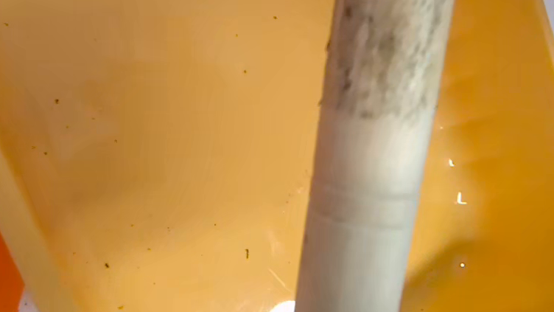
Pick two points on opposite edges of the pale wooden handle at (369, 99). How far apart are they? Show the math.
Actual span ≈ 2.2 cm
Endpoints: (322, 93), (435, 108)
Span in pixels = sqrt((435 - 322)^2 + (108 - 93)^2) = 114 px
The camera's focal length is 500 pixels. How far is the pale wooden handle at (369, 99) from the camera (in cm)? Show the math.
Depth = focal length * actual span / span in pixels = 500 * 2.2 / 114 = 9.6 cm
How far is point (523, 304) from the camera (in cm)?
25.7
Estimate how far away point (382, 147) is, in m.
0.096
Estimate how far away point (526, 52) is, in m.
0.242
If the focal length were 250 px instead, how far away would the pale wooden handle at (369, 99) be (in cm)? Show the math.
Depth = focal length * actual span / span in pixels = 250 * 2.2 / 114 = 4.8 cm
